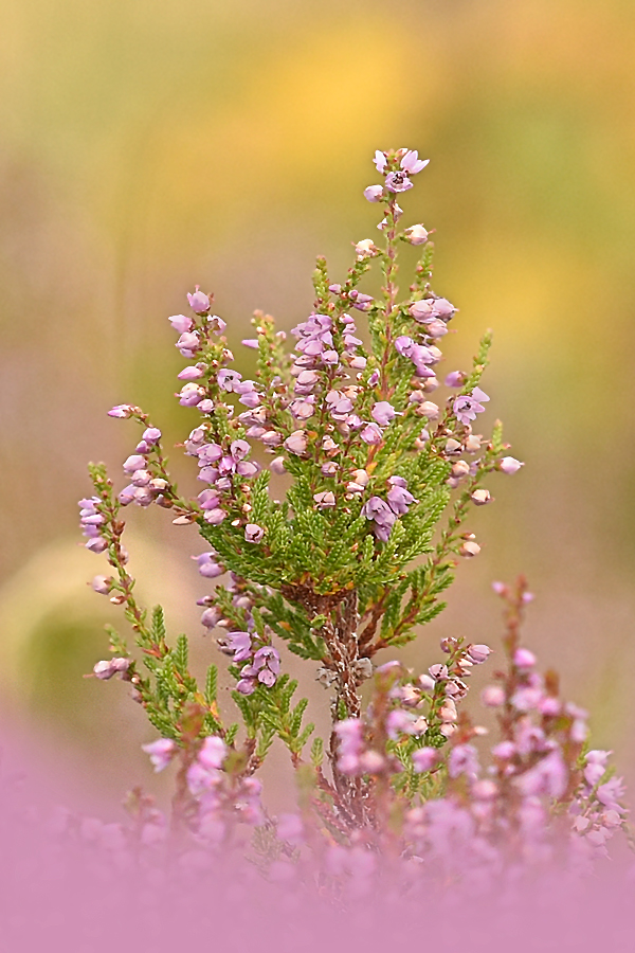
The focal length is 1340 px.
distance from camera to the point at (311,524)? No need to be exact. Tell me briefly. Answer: Estimated at 9 inches.
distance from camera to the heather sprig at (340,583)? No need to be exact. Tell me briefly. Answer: Estimated at 9 inches.
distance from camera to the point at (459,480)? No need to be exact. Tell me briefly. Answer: Estimated at 10 inches.
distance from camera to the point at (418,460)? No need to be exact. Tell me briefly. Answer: Estimated at 9 inches.
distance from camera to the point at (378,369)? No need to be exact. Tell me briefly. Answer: Estimated at 9 inches.
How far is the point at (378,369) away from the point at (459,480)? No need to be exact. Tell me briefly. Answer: It's about 1 inch.
